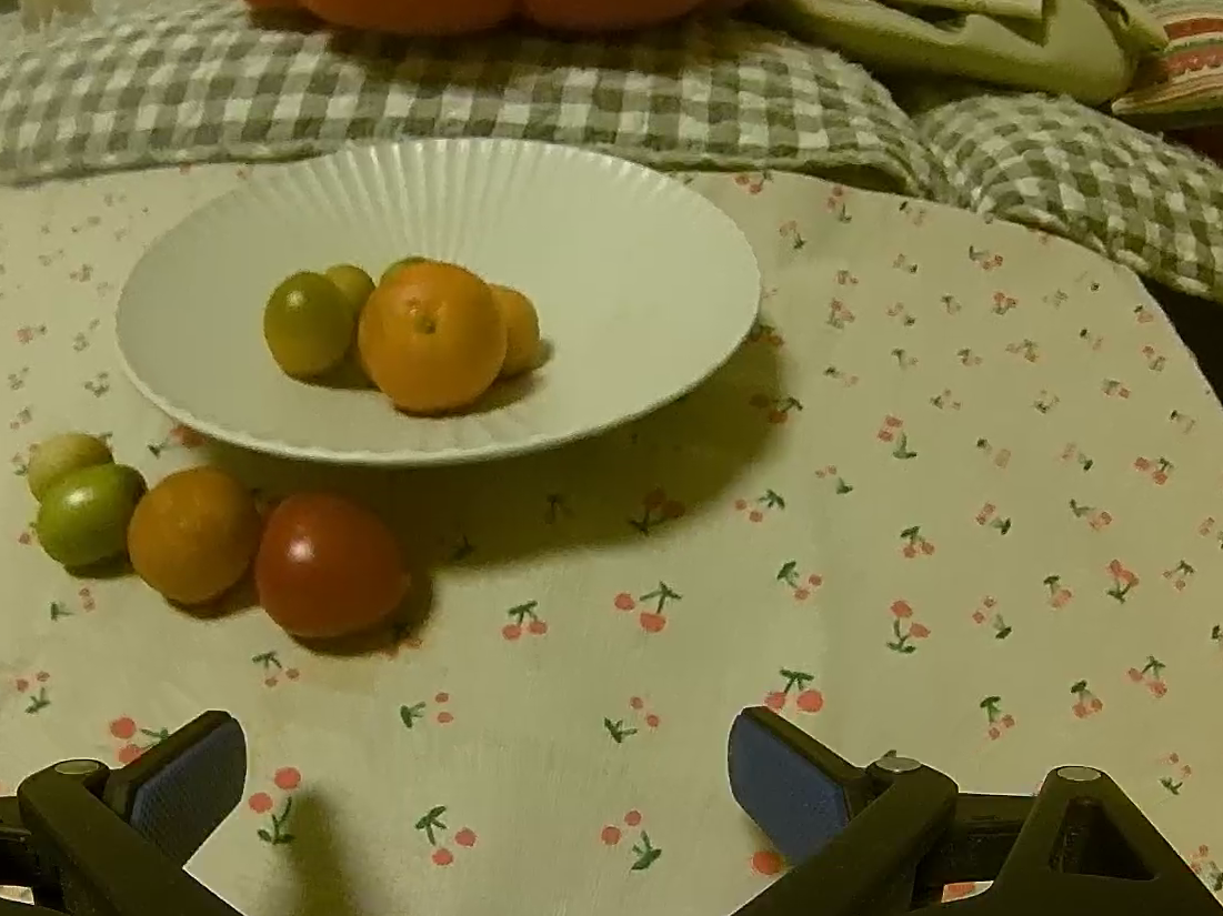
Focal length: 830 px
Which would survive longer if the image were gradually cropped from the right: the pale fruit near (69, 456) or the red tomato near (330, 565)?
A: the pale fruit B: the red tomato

A

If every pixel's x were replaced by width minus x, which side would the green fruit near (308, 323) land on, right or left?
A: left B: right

B

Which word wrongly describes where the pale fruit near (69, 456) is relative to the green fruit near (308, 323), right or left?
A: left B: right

B

